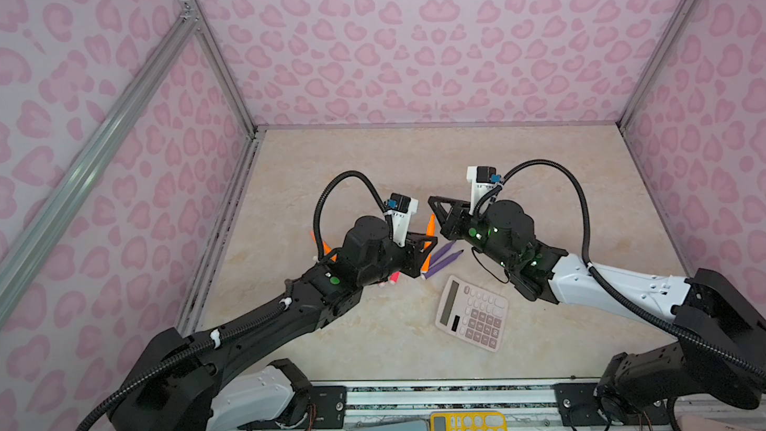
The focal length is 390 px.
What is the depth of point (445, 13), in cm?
98.9
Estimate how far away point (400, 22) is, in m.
1.007
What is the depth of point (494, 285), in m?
0.905
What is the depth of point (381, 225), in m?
0.642
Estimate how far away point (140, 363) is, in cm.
43.3
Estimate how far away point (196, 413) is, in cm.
41.1
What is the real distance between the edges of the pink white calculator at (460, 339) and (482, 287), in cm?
11.7
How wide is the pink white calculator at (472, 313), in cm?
15.1
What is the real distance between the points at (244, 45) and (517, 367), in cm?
101.8
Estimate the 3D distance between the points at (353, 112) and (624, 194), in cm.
82.0
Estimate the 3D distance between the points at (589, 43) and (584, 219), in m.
0.602
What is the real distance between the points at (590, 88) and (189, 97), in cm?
109.9
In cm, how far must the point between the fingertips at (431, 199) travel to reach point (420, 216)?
7.6
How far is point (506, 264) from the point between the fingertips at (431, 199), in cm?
20.4
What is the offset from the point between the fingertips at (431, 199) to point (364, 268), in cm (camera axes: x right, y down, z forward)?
-11.2, 9.2, -17.2
